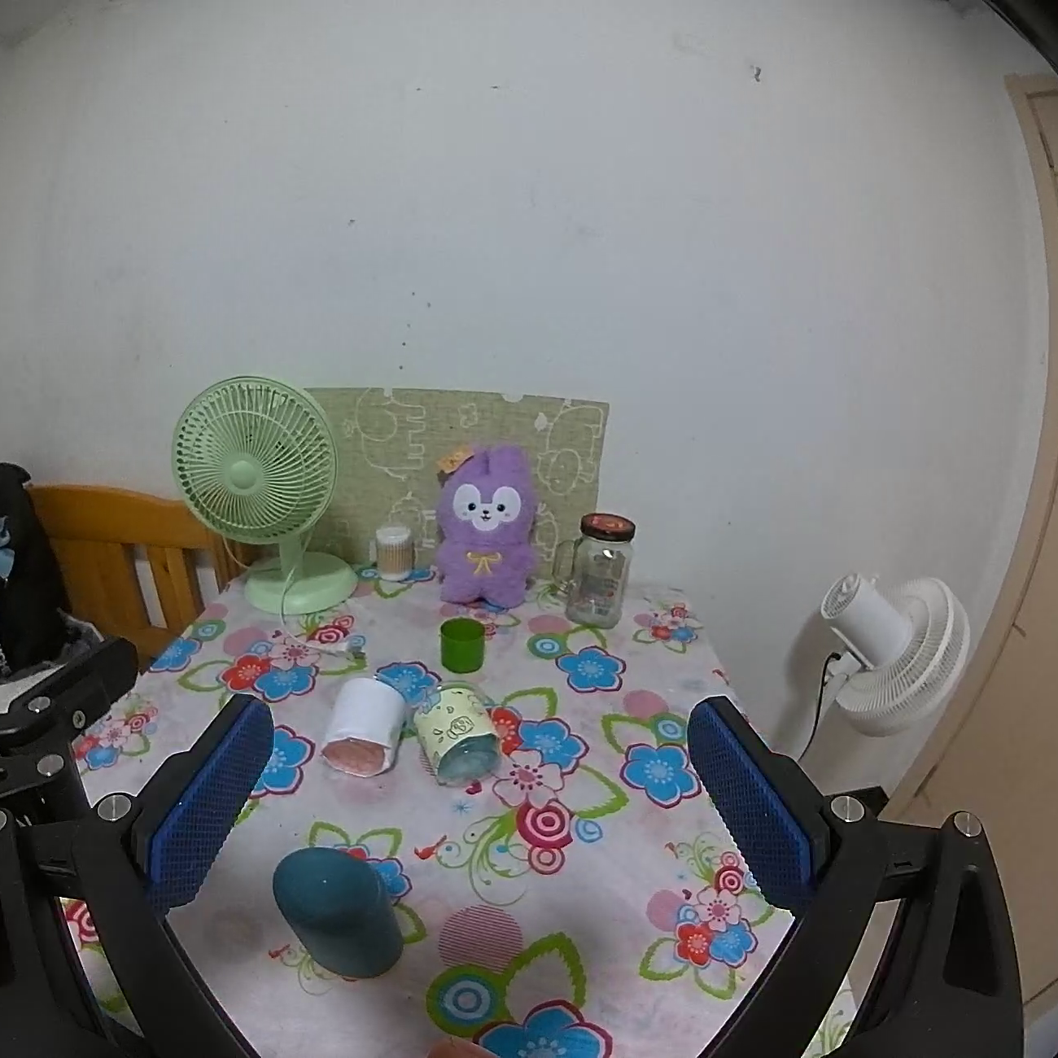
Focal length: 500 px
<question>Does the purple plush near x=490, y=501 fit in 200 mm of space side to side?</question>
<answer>Yes</answer>
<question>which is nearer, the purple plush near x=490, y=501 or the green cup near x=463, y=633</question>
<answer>green cup</answer>
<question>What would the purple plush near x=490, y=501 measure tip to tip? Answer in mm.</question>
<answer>219</answer>
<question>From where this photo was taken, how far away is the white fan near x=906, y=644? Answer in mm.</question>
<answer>578</answer>
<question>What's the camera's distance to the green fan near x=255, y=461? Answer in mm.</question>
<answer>533</answer>
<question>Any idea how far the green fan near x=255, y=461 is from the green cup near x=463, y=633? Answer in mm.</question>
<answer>317</answer>
